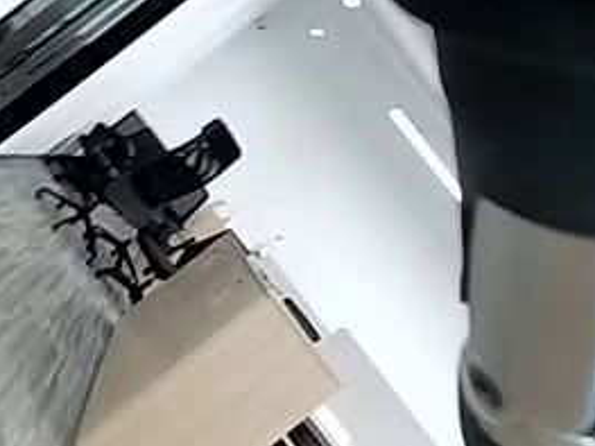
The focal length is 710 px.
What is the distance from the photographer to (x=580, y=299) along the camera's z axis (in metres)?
0.087

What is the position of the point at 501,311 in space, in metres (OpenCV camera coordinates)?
(0.025, 0.011, 0.096)

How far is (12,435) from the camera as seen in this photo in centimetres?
180.7

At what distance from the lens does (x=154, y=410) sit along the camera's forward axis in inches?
80.27

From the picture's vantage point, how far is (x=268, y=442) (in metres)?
2.106

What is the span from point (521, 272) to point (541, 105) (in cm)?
2.9

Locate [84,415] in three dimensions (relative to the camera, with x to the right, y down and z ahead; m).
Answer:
(-0.682, 0.612, 2.262)

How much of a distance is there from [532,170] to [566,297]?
0.024 metres

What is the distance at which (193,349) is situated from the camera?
211.4 cm

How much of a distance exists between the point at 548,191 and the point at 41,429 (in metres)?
2.135

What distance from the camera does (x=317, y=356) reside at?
83.73 inches

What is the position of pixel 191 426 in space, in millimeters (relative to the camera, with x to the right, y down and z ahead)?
(-307, 573, 2057)

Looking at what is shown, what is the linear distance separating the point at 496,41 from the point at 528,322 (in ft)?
0.142

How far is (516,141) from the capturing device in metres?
0.069

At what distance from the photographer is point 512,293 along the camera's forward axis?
0.092 meters

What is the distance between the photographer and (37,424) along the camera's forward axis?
198.9 centimetres
